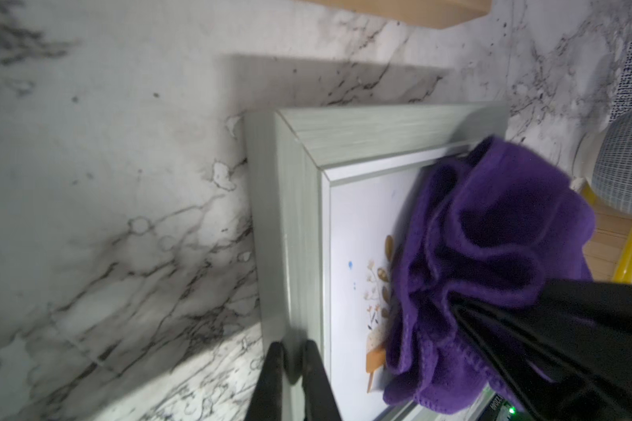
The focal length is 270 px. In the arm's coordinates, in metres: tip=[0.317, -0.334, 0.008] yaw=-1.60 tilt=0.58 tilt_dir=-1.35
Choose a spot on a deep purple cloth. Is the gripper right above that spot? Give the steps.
Deep purple cloth: pixel (503, 226)
Where the gripper would land: (263, 325)
Gap right in the picture ≈ 0.088 m
Gap up in the picture ≈ 0.035 m
Picture right, in the arm's axes = (cos(yaw), sin(yaw)) = (cos(-1.60), sin(-1.60)) = (-0.029, -1.000)
Picture up, in the arm's axes = (-sin(yaw), cos(yaw)) = (1.000, -0.029)
Move = gap right × picture right + gap up × picture up = 0.088 × (-0.029, -1.000) + 0.035 × (1.000, -0.029) = (0.032, -0.089) m
Goal = tip + move = (0.317, -0.334) + (0.032, -0.089) = (0.349, -0.423) m
Distance to move = √(0.032² + (-0.089)²) = 0.095 m
Lined up (within 0.02 m)? 0.095 ≥ 0.02, so no
